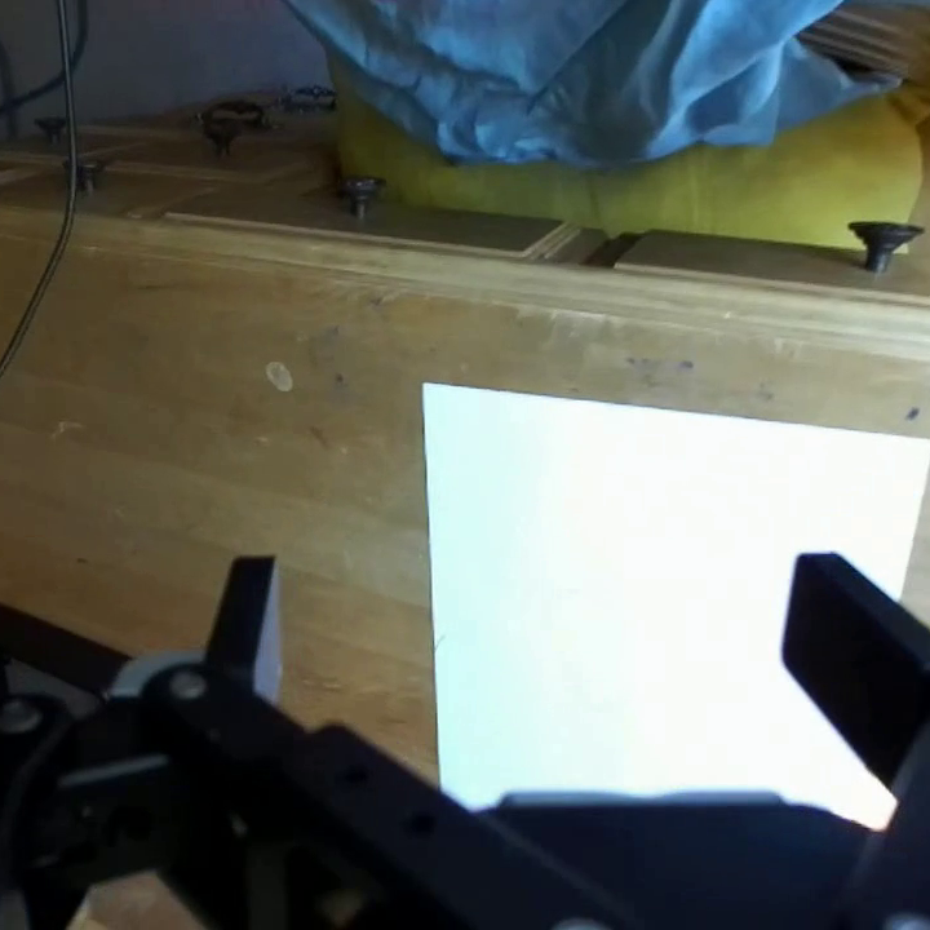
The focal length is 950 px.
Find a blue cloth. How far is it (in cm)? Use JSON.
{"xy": [581, 82], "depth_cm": 39.1}
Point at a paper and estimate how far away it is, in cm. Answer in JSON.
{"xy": [628, 518], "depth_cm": 44.7}
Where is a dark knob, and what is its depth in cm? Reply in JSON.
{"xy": [886, 237], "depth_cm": 41.8}
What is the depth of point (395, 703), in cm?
57.0
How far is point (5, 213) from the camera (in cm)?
56.4
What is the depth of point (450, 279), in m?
0.436
